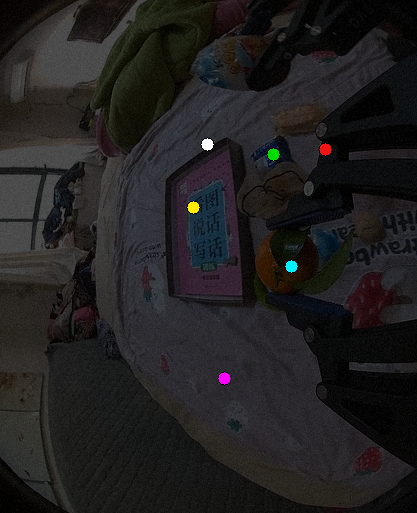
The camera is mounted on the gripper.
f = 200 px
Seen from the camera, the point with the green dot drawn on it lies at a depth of two hundred fifty-four millimetres.
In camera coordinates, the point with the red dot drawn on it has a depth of sixty-seven millimetres.
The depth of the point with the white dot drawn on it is four hundred four millimetres.
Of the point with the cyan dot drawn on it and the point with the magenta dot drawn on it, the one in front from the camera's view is the point with the cyan dot drawn on it.
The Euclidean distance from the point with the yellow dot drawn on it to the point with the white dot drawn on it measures one hundred fifty-six millimetres.
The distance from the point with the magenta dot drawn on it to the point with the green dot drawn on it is four hundred fifteen millimetres.
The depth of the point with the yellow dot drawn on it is four hundred thirty-five millimetres.
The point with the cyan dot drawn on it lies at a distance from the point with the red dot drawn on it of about sixty millimetres.
